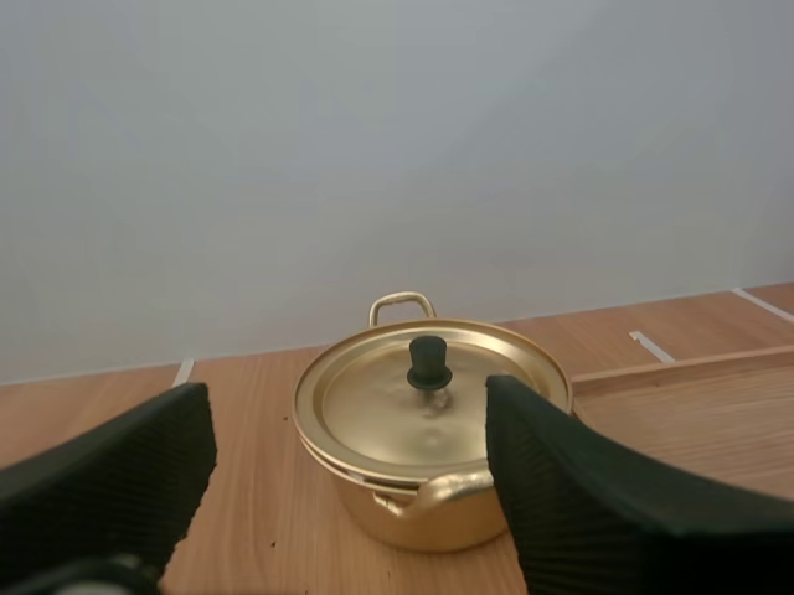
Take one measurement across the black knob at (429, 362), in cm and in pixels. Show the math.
Real size ≈ 3.3 cm
Endpoints: (429, 336), (429, 391)
Size in pixels = 391 − 336 = 55 px
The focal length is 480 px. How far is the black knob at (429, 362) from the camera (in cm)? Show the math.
Depth = focal length × real size / size in pixels = 480 × 3.3 / 55 = 28.8 cm
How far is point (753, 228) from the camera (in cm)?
52.6
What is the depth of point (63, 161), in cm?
40.2
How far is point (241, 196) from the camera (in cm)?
43.4
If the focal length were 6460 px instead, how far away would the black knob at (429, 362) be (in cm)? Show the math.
Depth = focal length × real size / size in pixels = 6460 × 3.3 / 55 = 387.6 cm
